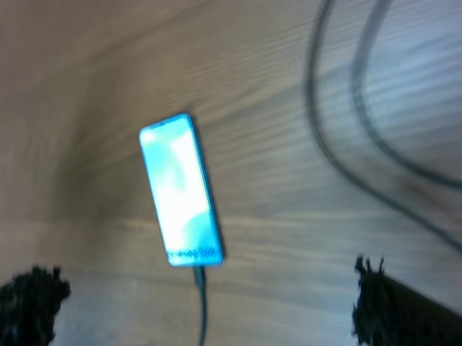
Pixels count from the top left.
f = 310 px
Operator: In the approach direction, what's the distance between the fingertips and the phone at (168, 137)? Tell me briefly.
Robot: 24.5 centimeters from the fingertips.
Operator: Does the end effector need a leftward or rightward shift to align with the phone? Answer in a sentence.
Robot: That's left.
